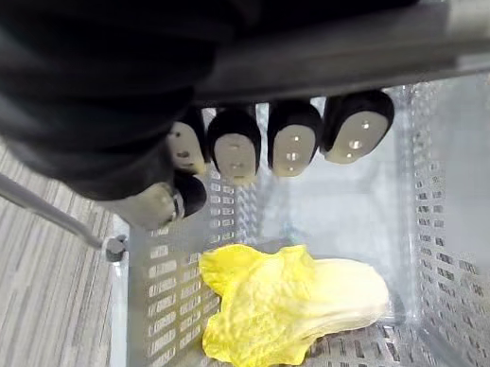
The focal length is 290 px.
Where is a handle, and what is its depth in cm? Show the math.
Location: (391, 40)
Edge pixels: (370, 17), (379, 86)
Apparent span = √((379 − 370)² + (86 − 17)²) = 70 px
Physical span ≈ 1.5 cm
Distance = focal length × physical span ÷ apparent span = 290 × 1.5 ÷ 70 = 6.2 cm
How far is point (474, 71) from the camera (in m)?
0.062
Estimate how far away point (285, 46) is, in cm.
6.2
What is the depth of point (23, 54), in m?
0.043
